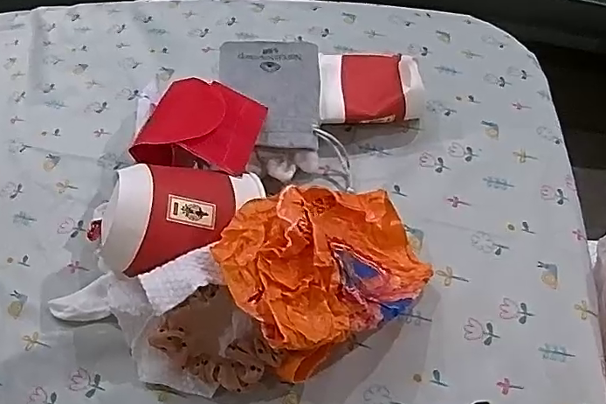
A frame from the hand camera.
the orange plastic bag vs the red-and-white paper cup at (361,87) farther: The red-and-white paper cup.
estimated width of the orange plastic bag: 3 inches.
